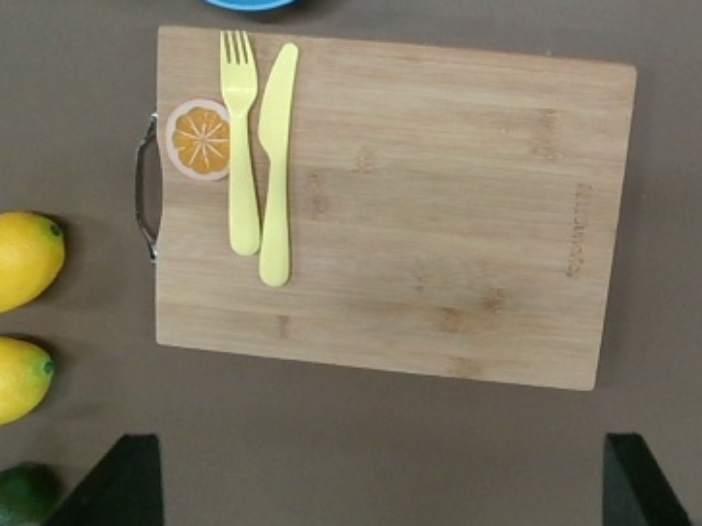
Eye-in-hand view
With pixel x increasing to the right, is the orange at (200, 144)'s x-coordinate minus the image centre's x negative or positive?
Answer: Negative
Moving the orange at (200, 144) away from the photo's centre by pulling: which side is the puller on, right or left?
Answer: Left
